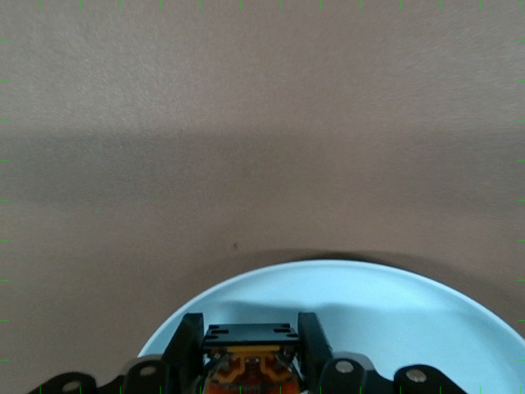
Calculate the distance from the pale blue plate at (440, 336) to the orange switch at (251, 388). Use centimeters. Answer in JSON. {"answer_cm": 7.4}
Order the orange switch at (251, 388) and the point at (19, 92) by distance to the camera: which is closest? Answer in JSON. {"answer": "orange switch at (251, 388)"}
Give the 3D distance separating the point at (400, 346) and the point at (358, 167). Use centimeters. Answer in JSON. {"answer_cm": 7.1}
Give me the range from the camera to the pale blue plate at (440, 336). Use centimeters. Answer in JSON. {"answer_cm": 15.0}
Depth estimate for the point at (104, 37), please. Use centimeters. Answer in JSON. {"answer_cm": 15.5}
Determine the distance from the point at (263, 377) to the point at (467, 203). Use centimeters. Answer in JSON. {"answer_cm": 9.4}
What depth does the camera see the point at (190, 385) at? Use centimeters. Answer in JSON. {"answer_cm": 14.1}
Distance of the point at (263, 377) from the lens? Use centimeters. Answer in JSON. {"answer_cm": 13.2}
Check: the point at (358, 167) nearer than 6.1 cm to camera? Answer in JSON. {"answer": false}
